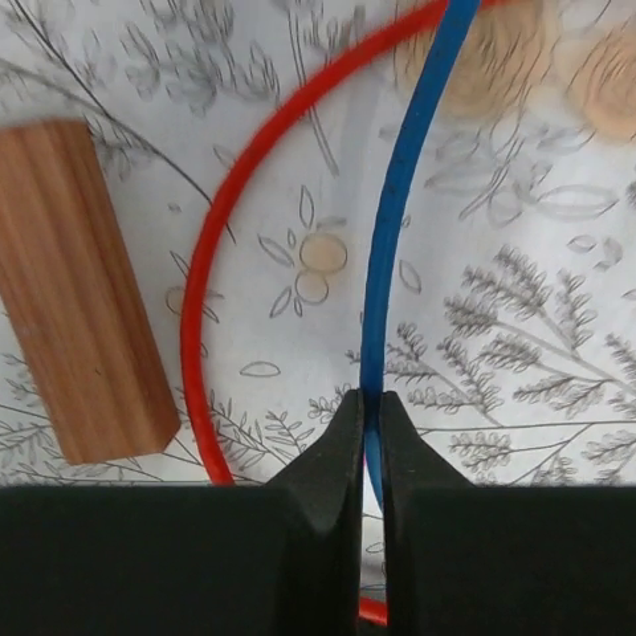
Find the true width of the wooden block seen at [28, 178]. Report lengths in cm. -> 3.2
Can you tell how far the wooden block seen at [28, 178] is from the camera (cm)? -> 13.4
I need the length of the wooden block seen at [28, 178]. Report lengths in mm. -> 87
